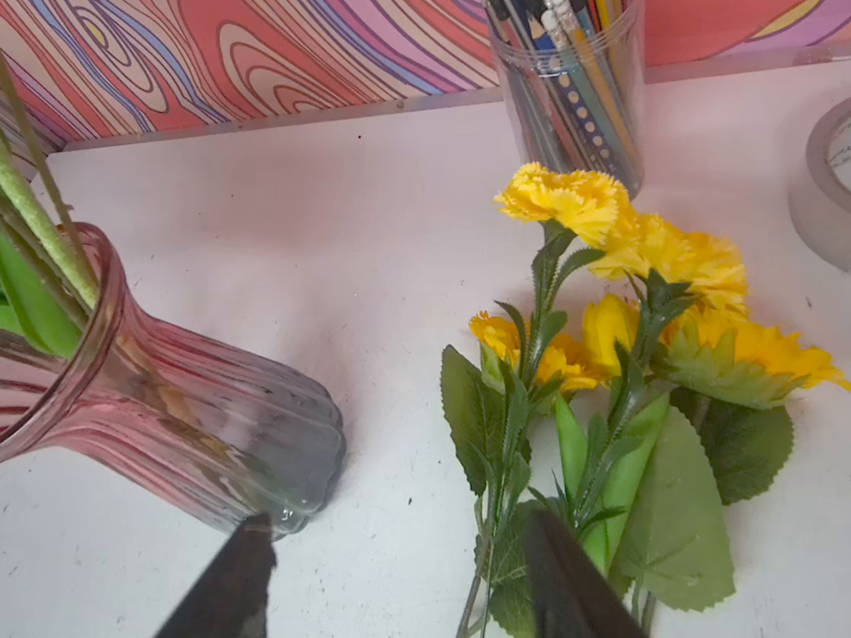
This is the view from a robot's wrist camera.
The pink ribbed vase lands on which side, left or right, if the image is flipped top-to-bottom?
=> Left
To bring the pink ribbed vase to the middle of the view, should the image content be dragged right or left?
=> Right
